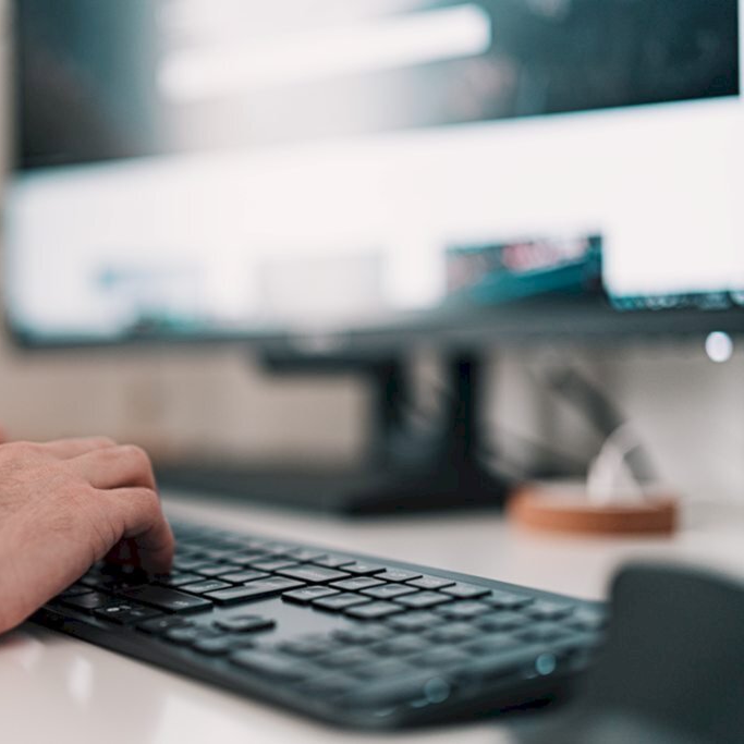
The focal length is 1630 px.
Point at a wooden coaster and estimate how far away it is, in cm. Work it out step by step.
Location: (588, 514)
Endpoints: (508, 505), (678, 519)
Size in the image = √((678 − 508)² + (519 − 505)²) = 171 px
Physical size ≈ 10.3 cm
Distance from the camera = focal length × physical size ÷ size in the image = 1630 × 10.3 ÷ 171 = 98.2 cm
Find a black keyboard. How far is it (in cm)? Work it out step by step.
Location: (337, 631)
Endpoints: (43, 608), (592, 657)
Size in the image = √((592 − 43)² + (657 − 608)²) = 551 px
Physical size ≈ 23.3 cm
Distance from the camera = focal length × physical size ÷ size in the image = 1630 × 23.3 ÷ 551 = 68.9 cm
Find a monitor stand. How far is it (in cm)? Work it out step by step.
Location: (383, 463)
Endpoints: (163, 486), (480, 436)
Size in the image = √((480 − 163)² + (486 − 436)²) = 321 px
Physical size ≈ 22.8 cm
Distance from the camera = focal length × physical size ÷ size in the image = 1630 × 22.8 ÷ 321 = 115.8 cm
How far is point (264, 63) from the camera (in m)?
1.175
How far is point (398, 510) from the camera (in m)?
1.061
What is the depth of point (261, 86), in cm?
117.1
